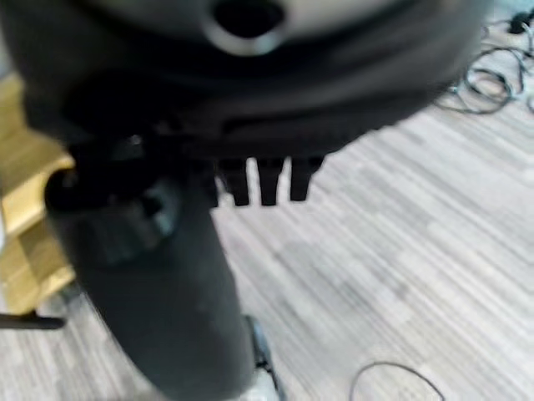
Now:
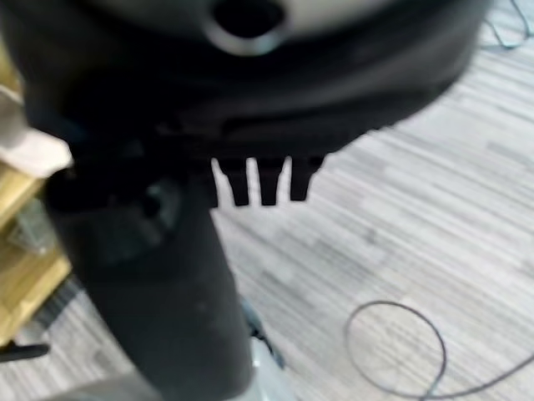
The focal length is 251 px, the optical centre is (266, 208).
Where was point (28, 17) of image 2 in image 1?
on the gripper
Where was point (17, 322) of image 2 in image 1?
[43, 294]
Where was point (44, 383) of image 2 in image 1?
[53, 355]
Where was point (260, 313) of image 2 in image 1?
[272, 343]
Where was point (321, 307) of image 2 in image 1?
[334, 353]
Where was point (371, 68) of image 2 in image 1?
on the gripper
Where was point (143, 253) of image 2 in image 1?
on the gripper
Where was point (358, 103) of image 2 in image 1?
on the gripper
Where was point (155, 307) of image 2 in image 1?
on the gripper
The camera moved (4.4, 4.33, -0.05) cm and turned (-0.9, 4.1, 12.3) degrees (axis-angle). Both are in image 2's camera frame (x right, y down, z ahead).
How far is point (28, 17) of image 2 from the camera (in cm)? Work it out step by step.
In image 1: it moves with the camera, so can't triangulate
Depth ≈ 4.0 cm
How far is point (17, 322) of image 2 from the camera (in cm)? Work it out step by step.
In image 1: (43, 294)
Lens distortion: small
With the camera's turn undone = (43, 294) rotated by (0.9, -4.1, -12.3) degrees = (36, 345)
Disparity in y = 345 - 322 = 23 px
Pixels from centre = 345 - 208 = 137 px
Depth = (focal length * move down - pixels from centre * move ahead) / disparity = (251 * 4.33 - 137 * (-0.05)) / 23 = (1086.83 - (-6.85)) / 23 = 1093.68 / 23 = 47.6 cm
